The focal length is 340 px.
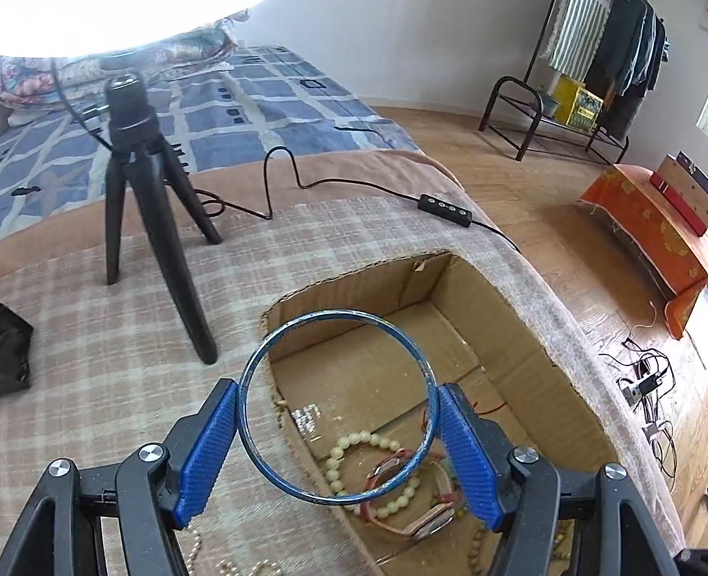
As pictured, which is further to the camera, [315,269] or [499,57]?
[499,57]

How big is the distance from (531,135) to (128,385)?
5.875 feet

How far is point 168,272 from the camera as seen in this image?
0.197 meters

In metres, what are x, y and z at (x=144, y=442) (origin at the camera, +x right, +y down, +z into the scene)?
(-0.140, 0.104, 0.179)

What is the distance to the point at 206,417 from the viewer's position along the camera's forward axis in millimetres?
85

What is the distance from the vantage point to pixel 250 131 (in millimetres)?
513

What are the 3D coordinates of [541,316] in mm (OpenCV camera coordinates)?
(200, 29, 322)

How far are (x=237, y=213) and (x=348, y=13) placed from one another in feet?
4.533

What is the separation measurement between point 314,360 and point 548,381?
0.574ft

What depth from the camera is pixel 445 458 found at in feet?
0.686

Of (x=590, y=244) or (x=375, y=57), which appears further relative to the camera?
(x=375, y=57)

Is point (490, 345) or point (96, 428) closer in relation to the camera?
point (96, 428)

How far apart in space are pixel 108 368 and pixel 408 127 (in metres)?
1.545

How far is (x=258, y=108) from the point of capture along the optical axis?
1.942 feet

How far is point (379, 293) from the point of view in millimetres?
253

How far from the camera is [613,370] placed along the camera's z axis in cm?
73.0

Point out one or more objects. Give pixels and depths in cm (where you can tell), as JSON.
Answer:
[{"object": "wooden floor", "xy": [581, 260], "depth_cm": 103.5}, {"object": "clothes rack", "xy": [602, 50]}, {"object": "black tripod", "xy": [143, 182], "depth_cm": 16.4}, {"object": "bed", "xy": [59, 304], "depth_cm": 22.5}, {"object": "blue patchwork sheet", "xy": [256, 110], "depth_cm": 58.3}, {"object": "blue bangle", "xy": [339, 406]}]

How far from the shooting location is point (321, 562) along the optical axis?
0.154m
